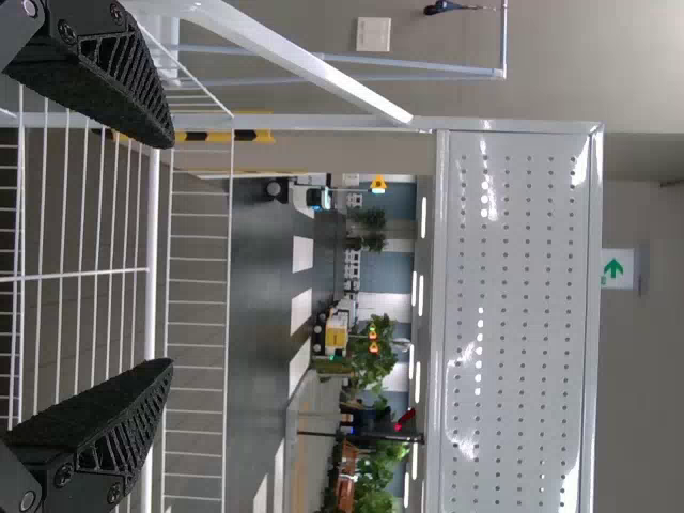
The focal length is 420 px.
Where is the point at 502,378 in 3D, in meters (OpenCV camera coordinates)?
(0.189, 0.148, 0.488)

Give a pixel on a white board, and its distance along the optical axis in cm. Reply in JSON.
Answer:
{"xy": [524, 320], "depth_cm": 48.6}

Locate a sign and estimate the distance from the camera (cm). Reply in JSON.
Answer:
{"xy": [617, 269], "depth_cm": 232.3}

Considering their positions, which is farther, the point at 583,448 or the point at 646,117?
the point at 646,117

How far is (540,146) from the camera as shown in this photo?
1.591ft

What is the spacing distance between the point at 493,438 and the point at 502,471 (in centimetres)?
4.1

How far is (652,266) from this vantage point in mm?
2216

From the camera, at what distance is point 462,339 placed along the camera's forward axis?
48.9cm

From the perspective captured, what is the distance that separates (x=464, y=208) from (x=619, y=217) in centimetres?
226.0

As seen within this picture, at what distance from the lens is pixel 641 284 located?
2286 mm

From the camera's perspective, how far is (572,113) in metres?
1.439

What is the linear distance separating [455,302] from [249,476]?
4475 mm

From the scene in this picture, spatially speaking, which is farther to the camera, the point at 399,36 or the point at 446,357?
the point at 399,36

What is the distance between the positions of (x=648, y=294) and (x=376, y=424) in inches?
182.33

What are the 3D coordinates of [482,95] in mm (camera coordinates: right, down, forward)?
(496, -551, 1467)

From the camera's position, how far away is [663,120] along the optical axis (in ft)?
4.618

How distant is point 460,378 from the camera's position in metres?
0.490

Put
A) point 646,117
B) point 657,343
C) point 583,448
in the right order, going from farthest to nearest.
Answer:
point 657,343 > point 646,117 > point 583,448

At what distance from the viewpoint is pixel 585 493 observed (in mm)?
486
